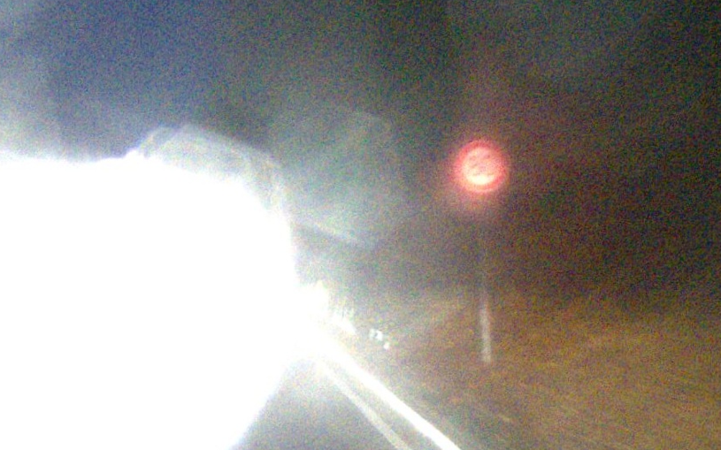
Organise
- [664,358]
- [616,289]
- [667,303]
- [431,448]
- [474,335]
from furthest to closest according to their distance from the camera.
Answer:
[474,335], [616,289], [667,303], [664,358], [431,448]

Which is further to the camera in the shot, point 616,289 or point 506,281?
point 506,281

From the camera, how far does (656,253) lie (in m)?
16.8

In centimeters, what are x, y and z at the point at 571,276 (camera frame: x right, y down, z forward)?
(293, 68, 2025)

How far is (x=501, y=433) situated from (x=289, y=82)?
1425 inches

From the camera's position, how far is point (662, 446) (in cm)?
1014

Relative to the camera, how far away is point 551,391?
546 inches

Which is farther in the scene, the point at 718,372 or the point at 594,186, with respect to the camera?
the point at 594,186

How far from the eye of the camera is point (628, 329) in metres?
14.7

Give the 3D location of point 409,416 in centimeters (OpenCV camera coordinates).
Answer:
(47, 177, 1385)

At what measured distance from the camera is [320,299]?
1366 inches

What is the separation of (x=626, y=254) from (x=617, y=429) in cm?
733

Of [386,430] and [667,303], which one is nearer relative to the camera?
[386,430]

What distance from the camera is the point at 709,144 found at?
18594 millimetres

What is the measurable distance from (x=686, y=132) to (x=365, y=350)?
18.9 feet

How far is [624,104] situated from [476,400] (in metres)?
9.61

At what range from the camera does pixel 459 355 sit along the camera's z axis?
18.2 metres

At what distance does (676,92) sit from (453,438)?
1100 cm

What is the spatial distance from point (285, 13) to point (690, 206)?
749 inches

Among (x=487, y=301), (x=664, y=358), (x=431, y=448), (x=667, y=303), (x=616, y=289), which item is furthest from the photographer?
(x=487, y=301)

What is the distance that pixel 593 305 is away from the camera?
1717 centimetres

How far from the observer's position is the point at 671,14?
25235 mm

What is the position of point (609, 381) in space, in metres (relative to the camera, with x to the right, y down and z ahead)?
(2.24, 1.35, 13.06)
